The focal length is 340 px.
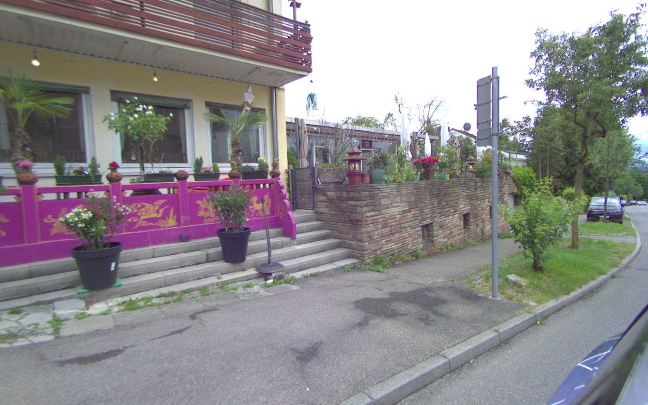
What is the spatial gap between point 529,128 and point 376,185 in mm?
5891

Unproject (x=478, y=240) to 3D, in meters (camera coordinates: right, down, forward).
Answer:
(5.58, 1.41, 11.77)

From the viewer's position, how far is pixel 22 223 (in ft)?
14.9

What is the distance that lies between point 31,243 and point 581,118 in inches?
462

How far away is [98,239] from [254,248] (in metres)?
2.47

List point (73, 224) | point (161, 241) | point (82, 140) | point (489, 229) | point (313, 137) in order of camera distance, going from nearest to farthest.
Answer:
point (73, 224), point (161, 241), point (82, 140), point (489, 229), point (313, 137)

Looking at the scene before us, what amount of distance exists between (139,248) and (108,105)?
3005 millimetres

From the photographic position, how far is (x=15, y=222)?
14.8 ft

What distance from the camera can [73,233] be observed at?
4.80m

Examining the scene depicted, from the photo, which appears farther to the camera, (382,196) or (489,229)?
(489,229)

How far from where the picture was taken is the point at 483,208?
1214 cm

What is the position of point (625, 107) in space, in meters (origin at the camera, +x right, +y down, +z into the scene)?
(7.33, -2.11, 8.02)

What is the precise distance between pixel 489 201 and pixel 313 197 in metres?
8.18

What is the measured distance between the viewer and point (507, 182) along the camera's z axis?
15.0 meters

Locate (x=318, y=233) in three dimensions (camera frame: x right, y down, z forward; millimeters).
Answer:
(-17, 710, 7181)

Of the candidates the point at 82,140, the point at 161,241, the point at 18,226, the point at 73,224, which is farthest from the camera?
the point at 82,140

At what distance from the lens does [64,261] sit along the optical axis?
4666mm

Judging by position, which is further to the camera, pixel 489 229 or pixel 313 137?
pixel 313 137

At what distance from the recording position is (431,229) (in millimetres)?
9334

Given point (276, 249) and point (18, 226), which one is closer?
point (18, 226)

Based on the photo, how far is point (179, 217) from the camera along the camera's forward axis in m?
5.89

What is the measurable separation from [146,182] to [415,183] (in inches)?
239

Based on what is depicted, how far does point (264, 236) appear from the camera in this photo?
6.72 meters
